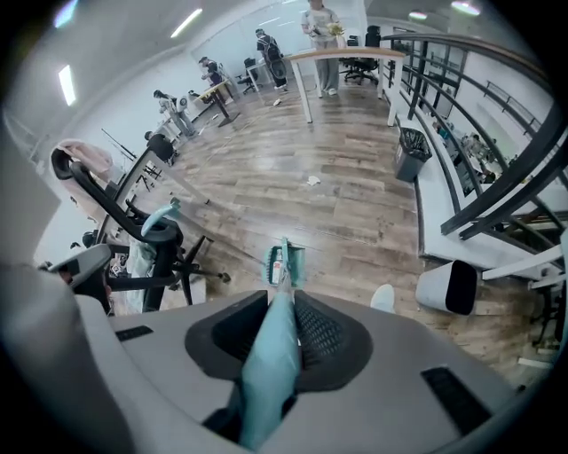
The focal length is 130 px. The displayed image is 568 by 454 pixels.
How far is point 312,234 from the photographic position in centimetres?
85.1

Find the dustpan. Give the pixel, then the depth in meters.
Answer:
(300,258), 0.815 meters

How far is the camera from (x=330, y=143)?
3.697 feet

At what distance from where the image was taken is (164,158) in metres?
2.353

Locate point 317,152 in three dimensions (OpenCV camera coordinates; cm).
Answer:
(32.0, -68.2, 112.6)

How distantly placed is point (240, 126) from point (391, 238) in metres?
2.533

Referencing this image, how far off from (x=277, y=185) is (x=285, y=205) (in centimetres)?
21.9

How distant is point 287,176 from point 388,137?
42.98 inches

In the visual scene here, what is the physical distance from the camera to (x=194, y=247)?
0.959 metres

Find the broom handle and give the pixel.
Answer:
[267,373]

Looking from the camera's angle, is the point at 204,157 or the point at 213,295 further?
the point at 204,157

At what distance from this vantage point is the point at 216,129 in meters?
2.258

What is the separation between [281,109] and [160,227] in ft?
7.531

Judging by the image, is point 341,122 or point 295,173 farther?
point 341,122

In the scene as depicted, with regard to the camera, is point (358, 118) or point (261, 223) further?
point (358, 118)

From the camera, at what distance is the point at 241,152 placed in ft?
4.915

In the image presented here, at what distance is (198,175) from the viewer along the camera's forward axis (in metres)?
1.661

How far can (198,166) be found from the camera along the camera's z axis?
1.790 metres

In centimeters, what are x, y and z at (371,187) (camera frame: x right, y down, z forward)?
(63.9, -27.7, 84.4)
